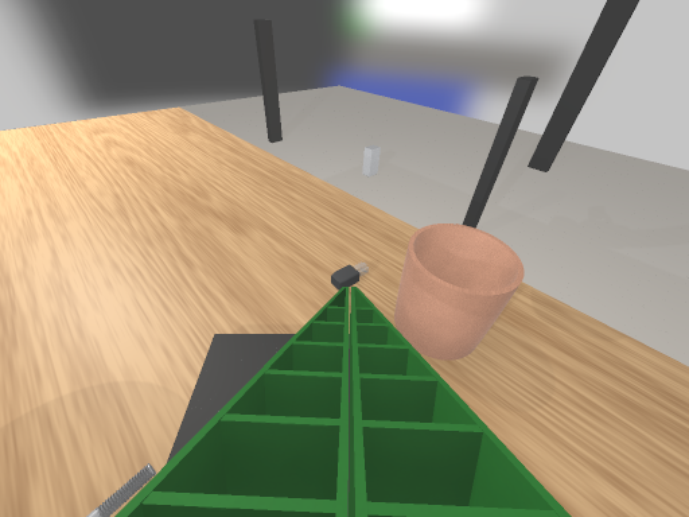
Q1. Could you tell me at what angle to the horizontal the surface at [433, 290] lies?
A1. Approximately 90 deg.

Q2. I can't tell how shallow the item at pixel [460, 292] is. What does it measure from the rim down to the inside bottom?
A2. Approximately 7.3 cm.

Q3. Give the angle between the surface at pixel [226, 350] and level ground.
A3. Approximately 0 deg.

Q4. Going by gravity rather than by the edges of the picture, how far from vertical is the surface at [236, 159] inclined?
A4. Approximately 90 deg.

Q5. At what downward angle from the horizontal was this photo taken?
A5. Approximately 40 deg.

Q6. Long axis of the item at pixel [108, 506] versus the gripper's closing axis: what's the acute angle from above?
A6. Approximately 52 deg.

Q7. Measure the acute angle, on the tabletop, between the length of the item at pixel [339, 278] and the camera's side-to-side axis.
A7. Approximately 39 deg.

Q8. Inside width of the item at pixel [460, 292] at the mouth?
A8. Approximately 7.3 cm.

